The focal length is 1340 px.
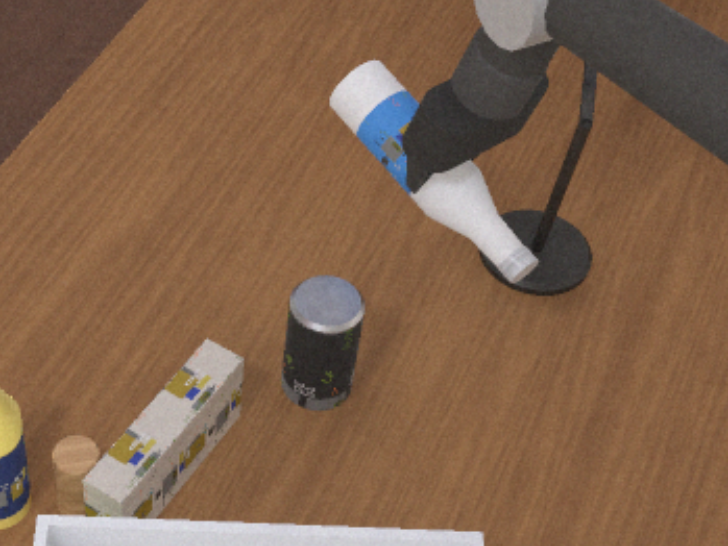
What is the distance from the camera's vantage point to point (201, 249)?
4.483 feet

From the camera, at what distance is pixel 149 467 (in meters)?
1.082

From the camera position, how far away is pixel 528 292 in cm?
136.6

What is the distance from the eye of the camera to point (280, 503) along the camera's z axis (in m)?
1.176

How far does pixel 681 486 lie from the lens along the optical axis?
1240 mm

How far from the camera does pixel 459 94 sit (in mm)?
1091

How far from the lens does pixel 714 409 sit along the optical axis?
1303 mm
